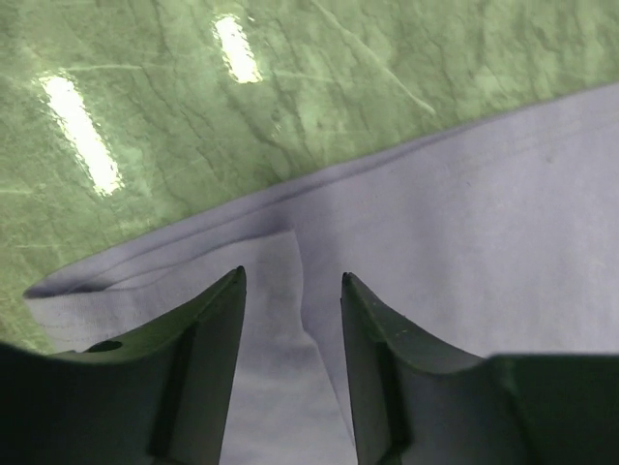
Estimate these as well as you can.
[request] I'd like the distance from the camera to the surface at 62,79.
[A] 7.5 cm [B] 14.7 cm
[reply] [B] 14.7 cm
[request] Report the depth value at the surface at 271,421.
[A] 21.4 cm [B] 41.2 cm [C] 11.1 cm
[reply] [A] 21.4 cm
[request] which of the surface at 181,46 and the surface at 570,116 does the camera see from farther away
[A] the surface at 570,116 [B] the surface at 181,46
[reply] [A] the surface at 570,116
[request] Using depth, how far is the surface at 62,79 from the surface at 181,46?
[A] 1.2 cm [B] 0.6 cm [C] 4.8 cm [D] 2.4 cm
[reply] [C] 4.8 cm
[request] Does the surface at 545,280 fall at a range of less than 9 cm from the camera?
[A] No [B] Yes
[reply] [A] No
